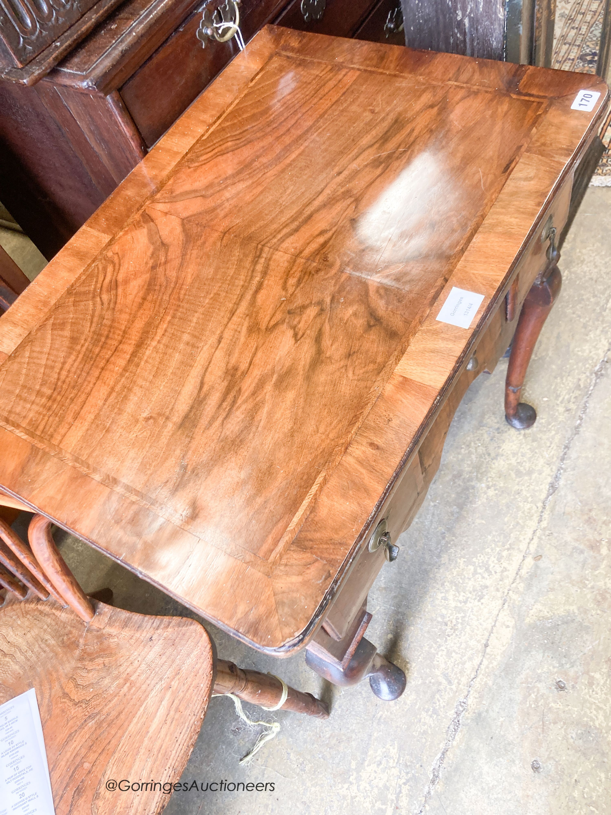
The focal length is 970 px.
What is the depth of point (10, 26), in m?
1.386
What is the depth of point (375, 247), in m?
1.334
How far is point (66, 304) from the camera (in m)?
1.369
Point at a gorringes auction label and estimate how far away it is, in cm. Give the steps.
Pixel: (460, 307)
Opposite edges: (441, 322), (482, 294)
Span in the image = sqrt((482 - 441)^2 + (322 - 294)^2) = 50 px
Real span: about 6.5 cm
Depth = focal length * real span / span in the image = 970 * 6.5 / 50 = 126.1 cm
